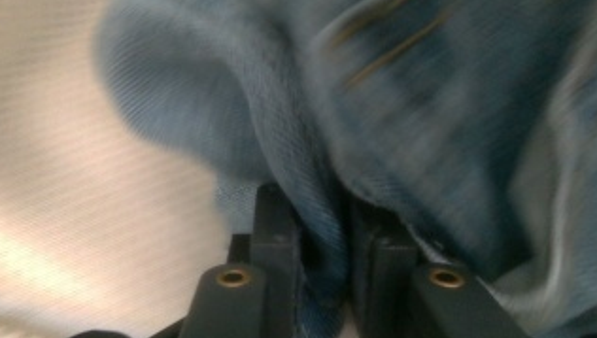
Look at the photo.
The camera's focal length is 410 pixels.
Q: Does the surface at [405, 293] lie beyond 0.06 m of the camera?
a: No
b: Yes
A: b
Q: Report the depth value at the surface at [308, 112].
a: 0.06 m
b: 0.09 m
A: b
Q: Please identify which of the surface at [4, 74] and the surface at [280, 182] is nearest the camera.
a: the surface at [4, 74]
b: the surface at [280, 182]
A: b
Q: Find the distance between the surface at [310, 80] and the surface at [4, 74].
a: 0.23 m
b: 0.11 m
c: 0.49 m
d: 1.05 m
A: b
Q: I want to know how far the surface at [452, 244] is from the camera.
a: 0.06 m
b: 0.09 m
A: b
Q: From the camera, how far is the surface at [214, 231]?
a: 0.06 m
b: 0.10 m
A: b
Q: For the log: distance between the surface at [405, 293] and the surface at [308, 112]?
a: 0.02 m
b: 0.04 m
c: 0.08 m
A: b
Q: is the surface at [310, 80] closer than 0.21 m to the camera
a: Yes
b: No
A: a
